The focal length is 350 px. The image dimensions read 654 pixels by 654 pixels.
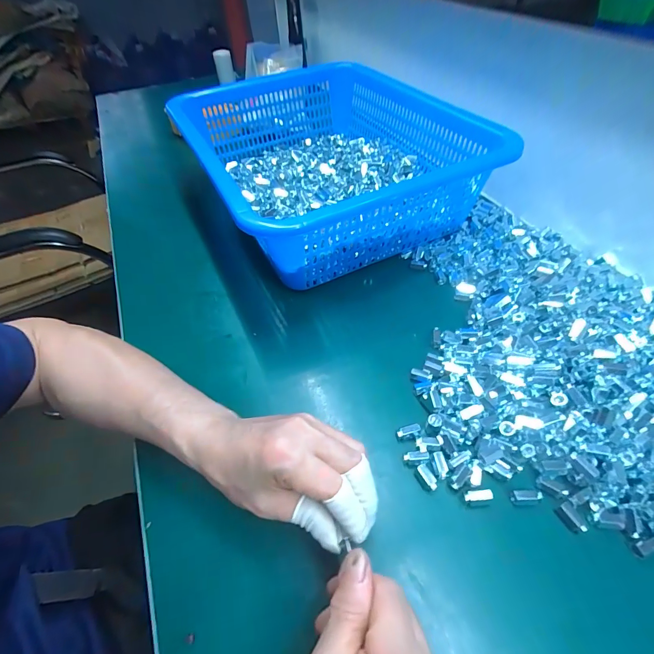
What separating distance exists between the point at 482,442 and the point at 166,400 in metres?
0.271

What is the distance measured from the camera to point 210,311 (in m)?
0.450

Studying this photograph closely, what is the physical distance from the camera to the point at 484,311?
0.406 m

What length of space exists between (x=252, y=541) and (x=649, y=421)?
1.120ft

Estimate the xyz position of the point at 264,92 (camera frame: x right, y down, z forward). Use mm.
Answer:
(-113, -425, 642)

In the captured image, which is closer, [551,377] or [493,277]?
[551,377]

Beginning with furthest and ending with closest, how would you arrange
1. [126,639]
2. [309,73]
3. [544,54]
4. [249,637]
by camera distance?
1. [544,54]
2. [309,73]
3. [126,639]
4. [249,637]

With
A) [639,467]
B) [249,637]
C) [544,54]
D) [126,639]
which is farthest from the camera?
[544,54]

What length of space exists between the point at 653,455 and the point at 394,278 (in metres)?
0.307

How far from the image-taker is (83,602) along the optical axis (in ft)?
1.053

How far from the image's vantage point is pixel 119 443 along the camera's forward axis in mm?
626

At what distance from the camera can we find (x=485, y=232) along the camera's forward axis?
505 mm

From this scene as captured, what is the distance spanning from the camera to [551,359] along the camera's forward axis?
0.339 metres

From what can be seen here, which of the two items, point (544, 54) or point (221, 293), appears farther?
point (544, 54)

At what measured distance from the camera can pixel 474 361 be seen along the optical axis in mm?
355

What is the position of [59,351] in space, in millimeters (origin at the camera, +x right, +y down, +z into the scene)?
(-238, 22, 316)

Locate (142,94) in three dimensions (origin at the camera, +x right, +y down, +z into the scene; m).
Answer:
(-0.503, -0.636, 0.967)

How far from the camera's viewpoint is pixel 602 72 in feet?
3.832

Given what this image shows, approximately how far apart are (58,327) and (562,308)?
1.631ft

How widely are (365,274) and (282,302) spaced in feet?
0.389

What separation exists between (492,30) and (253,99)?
0.948 m

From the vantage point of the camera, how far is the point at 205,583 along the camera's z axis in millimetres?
267

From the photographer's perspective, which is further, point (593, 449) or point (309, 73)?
point (309, 73)
